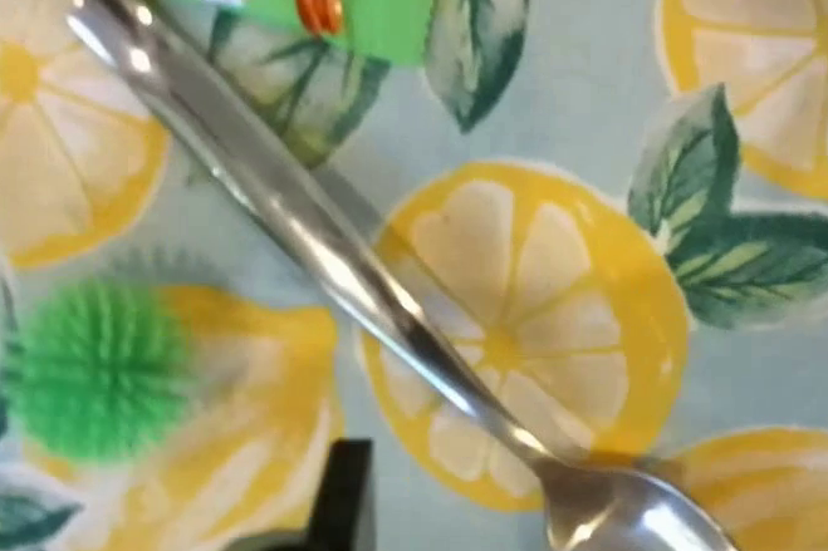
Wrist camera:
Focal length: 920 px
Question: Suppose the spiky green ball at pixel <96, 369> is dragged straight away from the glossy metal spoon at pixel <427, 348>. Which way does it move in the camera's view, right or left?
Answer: Left

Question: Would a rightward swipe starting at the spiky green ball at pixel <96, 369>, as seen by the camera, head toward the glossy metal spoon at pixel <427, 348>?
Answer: Yes

